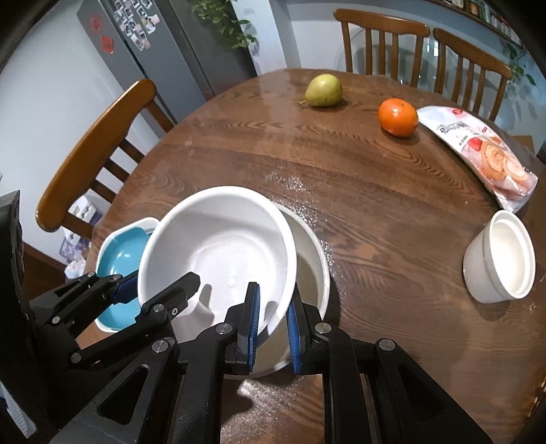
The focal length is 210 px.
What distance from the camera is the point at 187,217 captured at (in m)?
0.154

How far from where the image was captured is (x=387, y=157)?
23.1 centimetres

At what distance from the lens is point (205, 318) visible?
15.1 cm

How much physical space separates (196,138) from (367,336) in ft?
1.303

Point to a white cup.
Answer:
[500, 256]

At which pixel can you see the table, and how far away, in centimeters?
[375, 191], 21.4 centimeters

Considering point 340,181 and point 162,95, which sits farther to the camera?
point 162,95

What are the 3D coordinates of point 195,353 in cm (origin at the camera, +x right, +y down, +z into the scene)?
(-2.7, 4.3, 6.3)

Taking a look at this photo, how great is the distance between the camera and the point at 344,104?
29.8 cm

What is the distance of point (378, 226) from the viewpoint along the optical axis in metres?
0.197

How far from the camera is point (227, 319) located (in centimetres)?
8.8

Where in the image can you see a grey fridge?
[160, 44]

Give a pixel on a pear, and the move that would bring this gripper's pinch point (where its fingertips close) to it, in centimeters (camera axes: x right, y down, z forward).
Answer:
(322, 91), offset (8.0, -25.9, 13.6)

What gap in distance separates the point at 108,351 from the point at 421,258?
255 mm

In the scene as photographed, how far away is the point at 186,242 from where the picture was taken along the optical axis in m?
0.162

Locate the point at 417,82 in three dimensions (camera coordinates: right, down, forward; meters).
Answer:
(0.675, -0.698, 0.600)

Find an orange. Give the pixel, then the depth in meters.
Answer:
[398,116], 0.208 meters

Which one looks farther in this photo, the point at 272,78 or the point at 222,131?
the point at 272,78

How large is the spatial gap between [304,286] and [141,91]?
1.883 ft

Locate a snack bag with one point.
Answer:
(485, 154)

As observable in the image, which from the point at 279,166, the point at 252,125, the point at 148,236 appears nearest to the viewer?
the point at 148,236

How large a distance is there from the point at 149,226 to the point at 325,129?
0.918 ft

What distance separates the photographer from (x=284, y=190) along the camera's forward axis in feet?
0.798
